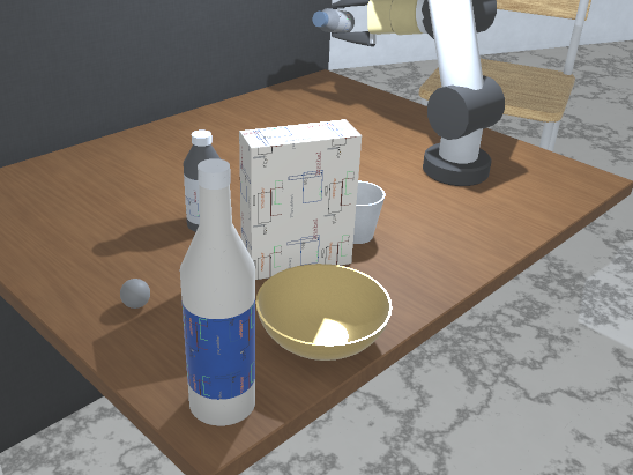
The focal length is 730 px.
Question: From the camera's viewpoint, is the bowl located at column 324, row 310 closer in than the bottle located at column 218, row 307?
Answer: No.

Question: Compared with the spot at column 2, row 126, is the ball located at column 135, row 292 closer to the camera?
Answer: Yes.

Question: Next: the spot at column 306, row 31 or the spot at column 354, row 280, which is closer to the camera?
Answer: The spot at column 354, row 280.

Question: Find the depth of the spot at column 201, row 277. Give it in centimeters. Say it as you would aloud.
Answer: Seventy centimetres.

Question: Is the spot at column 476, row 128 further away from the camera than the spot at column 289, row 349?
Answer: Yes.

